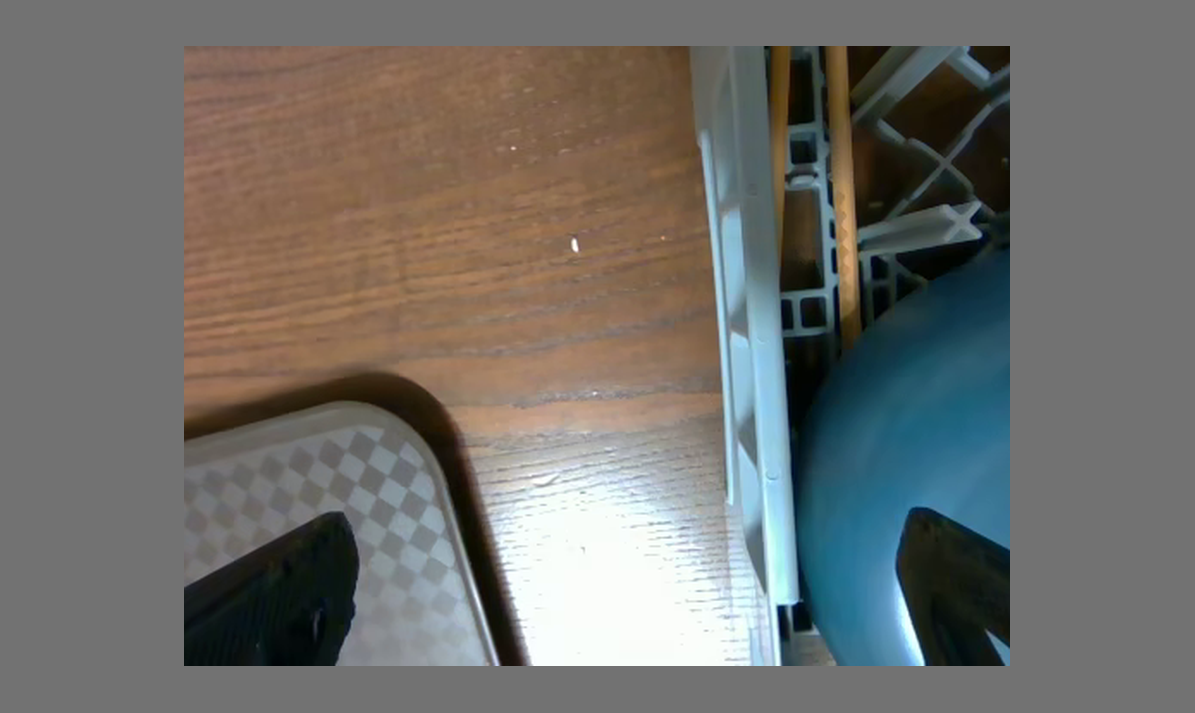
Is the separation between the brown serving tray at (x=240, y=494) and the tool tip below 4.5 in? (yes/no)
no
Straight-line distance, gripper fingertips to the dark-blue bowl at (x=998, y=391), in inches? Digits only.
4.7
